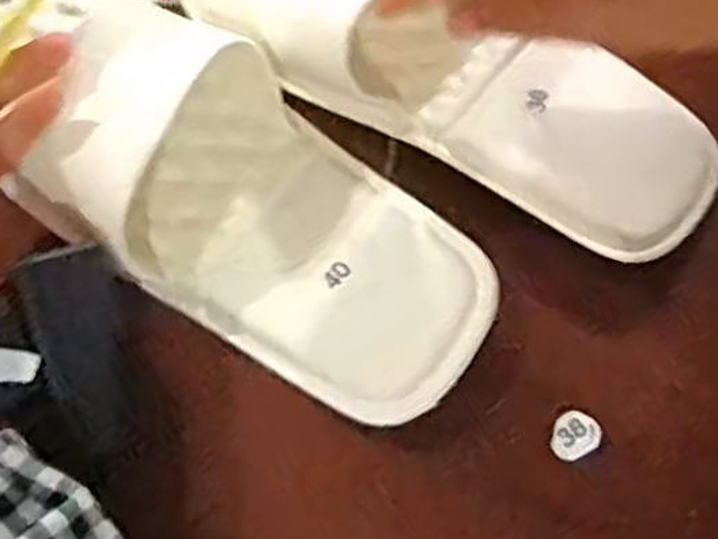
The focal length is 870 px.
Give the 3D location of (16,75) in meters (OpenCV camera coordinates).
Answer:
(-0.128, -0.074, 0.330)

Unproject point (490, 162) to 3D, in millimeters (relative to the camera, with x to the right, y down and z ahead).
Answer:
(50, -41, 329)

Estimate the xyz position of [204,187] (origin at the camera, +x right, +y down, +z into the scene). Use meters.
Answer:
(-0.060, -0.033, 0.347)

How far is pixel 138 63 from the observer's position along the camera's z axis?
0.325 m

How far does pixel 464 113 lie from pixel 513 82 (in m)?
0.024

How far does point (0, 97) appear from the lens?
0.327m

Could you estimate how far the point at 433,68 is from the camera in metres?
0.339

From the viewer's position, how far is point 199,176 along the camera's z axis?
1.142 ft

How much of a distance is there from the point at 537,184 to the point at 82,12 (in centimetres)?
20.8

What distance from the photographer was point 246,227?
0.343m

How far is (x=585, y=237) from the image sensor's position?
1.061 feet

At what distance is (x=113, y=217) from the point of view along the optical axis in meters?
0.310

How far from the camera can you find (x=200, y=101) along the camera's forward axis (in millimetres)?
355

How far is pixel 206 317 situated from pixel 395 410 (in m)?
0.080

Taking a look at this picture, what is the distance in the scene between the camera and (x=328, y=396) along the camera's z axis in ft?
1.040
